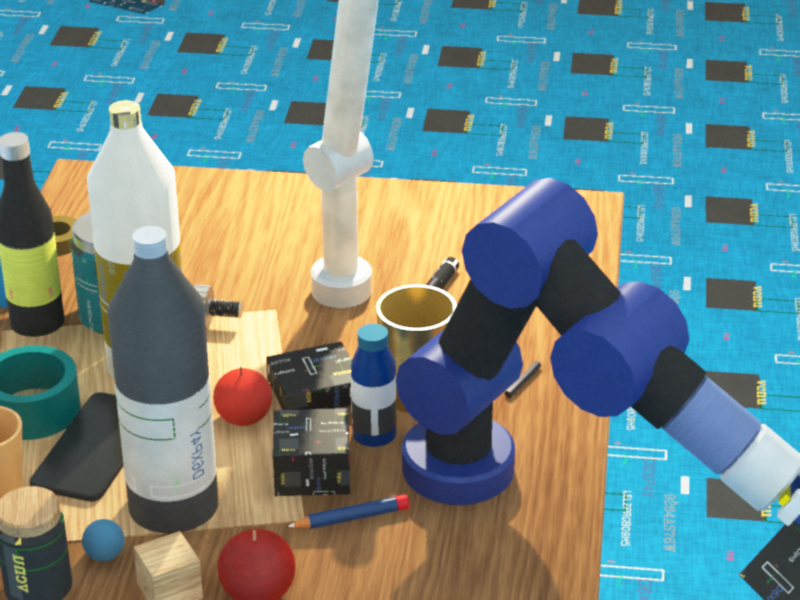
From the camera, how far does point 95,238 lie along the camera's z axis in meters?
2.030

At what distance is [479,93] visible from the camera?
4.191 metres

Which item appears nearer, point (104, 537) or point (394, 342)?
point (104, 537)

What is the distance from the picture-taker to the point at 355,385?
6.535 feet

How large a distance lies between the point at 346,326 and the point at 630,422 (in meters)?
1.156

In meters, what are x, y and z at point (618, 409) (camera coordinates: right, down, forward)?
(0.187, 0.094, 1.709)

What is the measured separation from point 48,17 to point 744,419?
121.28 inches

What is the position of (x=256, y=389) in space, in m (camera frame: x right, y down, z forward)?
(-0.145, 0.091, 2.023)

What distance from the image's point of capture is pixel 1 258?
84.51 inches

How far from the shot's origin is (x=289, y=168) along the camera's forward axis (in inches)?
155.07

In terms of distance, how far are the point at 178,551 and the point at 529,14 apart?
285.4 centimetres

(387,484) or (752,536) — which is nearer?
(387,484)

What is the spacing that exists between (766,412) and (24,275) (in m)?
1.533

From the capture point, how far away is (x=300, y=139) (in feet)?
13.234

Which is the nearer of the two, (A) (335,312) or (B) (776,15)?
(A) (335,312)

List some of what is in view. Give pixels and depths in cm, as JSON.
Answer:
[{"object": "bottle", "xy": [373, 388], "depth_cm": 198.3}, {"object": "jar", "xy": [33, 546], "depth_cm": 178.2}]

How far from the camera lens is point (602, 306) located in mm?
1721

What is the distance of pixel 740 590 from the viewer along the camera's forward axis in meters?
2.926
